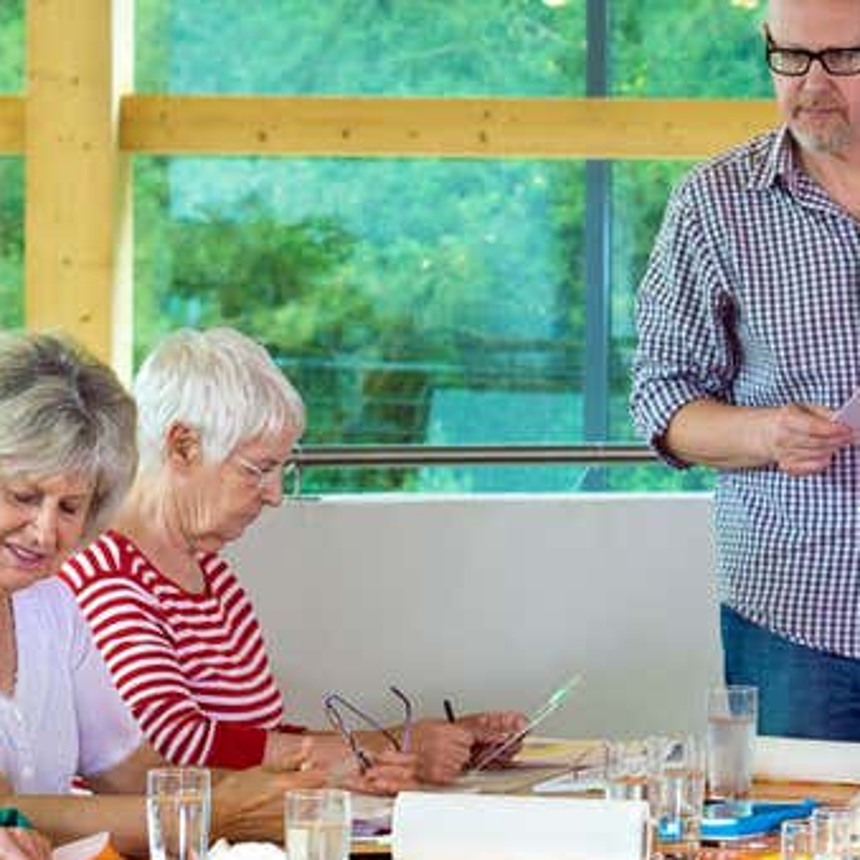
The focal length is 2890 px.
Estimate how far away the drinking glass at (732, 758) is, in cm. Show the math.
Opposite edges: (733, 685), (727, 815)
True size ≈ 16.3 cm
Size in the image = √((733 - 727)² + (815 - 685)²) = 130 px
Depth = focal length · true size / size in the image = 2890 · 16.3 / 130 = 362.4 cm
